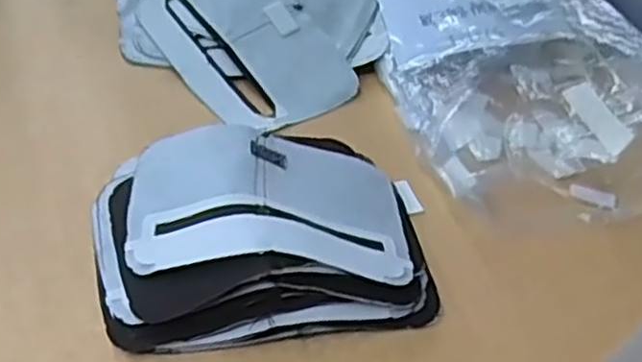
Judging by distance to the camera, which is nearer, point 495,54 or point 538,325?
point 538,325

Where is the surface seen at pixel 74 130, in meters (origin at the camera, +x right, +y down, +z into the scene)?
(-0.194, -0.040, 0.578)

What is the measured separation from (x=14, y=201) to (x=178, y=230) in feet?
0.443

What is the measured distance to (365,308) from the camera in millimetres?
472

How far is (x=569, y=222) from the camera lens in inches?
22.54

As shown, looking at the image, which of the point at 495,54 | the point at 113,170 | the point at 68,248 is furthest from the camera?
the point at 495,54

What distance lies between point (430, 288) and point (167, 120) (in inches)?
9.87

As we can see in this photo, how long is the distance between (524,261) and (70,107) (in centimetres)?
36.9

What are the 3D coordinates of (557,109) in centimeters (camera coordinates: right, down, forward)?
(17.7, -5.4, 58.7)

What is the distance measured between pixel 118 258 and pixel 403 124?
26.9cm

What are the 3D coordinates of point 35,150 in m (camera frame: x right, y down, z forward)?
(-0.216, -0.023, 0.555)

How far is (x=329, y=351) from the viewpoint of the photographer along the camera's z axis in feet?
1.532

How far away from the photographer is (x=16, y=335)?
44.4 centimetres

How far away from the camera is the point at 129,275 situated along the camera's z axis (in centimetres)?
46.4

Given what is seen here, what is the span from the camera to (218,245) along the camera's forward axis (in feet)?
1.500

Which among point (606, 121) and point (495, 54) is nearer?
point (606, 121)

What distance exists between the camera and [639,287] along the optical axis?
534 millimetres

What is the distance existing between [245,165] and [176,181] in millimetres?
48

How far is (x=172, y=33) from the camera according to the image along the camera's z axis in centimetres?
65.9

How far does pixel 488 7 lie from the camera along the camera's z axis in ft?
2.171

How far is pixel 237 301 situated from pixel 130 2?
36.7cm

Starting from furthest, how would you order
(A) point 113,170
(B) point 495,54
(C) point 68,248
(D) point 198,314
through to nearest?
(B) point 495,54, (A) point 113,170, (C) point 68,248, (D) point 198,314
